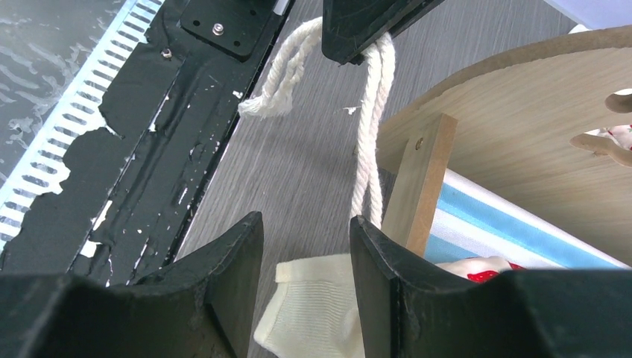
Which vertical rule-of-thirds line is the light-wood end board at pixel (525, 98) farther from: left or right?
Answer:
Left
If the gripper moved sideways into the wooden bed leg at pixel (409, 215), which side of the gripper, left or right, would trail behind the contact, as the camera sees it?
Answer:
Left
